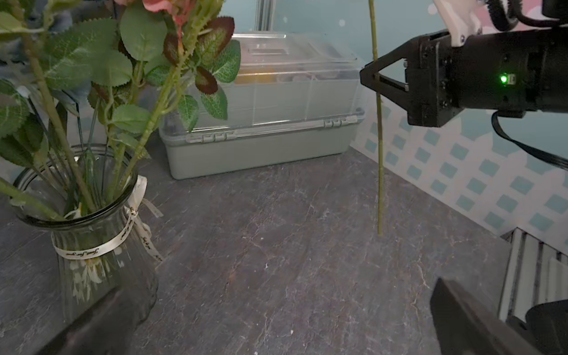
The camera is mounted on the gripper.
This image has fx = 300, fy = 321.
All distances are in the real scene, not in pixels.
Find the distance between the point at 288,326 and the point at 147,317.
18.4 cm.

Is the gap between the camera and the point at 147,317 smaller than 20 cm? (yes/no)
No.

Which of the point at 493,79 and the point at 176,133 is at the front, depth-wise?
The point at 493,79.

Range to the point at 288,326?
43.6 cm.

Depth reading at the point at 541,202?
59.1 cm.

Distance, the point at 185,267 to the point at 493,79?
43.7 cm.

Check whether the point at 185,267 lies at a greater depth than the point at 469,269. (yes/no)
No.

